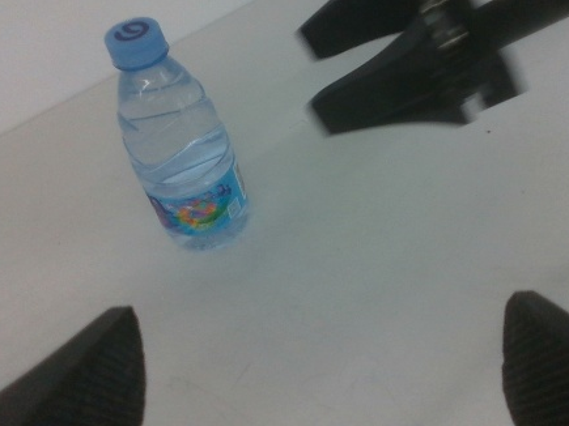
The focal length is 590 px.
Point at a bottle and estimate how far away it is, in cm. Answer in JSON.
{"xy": [177, 144], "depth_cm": 35.8}
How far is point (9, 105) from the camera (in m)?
0.567
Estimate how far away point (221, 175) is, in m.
0.387
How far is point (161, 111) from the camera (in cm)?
34.6
